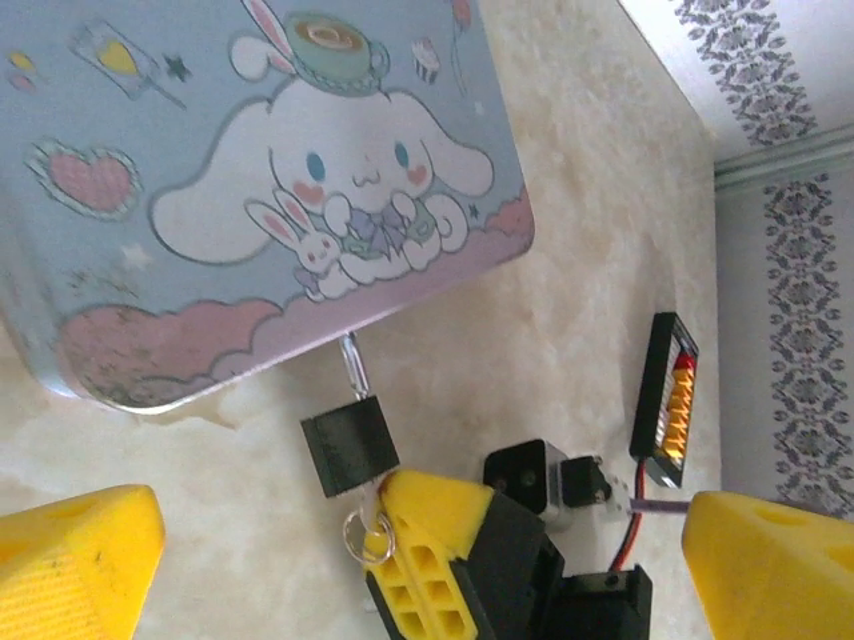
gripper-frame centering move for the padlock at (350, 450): left by 1 inch, down by 2 inches
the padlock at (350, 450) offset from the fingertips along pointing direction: 3 inches
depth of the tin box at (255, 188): 5 inches
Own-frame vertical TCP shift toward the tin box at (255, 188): up
